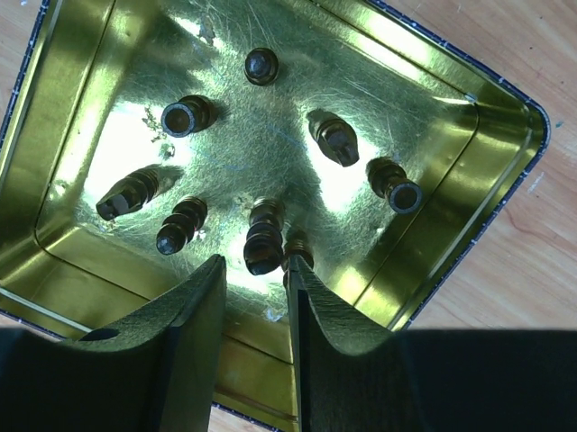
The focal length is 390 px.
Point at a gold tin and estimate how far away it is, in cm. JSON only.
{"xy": [66, 269], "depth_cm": 19.7}
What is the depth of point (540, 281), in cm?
20.9
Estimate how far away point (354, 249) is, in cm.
20.1
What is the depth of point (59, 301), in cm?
17.7
